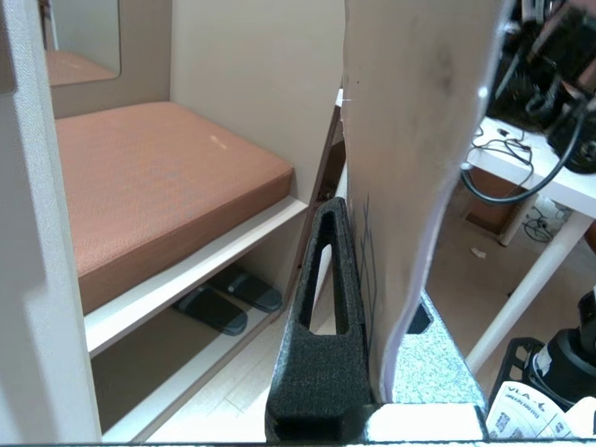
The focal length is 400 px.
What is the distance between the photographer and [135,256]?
26.17 inches

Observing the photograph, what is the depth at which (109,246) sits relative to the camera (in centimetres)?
64.9

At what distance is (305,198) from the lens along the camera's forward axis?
1.024m

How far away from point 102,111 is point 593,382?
1.120m

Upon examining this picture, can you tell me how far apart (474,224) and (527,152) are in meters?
1.305

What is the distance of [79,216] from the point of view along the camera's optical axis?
689mm

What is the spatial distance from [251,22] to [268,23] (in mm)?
48

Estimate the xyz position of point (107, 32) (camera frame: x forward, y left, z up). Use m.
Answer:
(0.954, 0.445, 0.444)

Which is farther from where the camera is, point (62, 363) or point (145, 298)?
point (145, 298)

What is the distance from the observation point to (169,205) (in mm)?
769

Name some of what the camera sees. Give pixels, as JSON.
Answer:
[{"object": "card", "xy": [410, 154]}]

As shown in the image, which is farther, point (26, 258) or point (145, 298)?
point (145, 298)

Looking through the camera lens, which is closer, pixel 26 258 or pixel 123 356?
pixel 26 258

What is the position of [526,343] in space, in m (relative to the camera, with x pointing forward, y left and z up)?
(0.640, -0.371, -0.196)

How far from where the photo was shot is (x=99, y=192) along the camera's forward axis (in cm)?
75.8

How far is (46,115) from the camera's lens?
293 mm

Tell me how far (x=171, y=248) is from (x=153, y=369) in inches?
16.43

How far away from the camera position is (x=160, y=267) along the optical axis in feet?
2.397
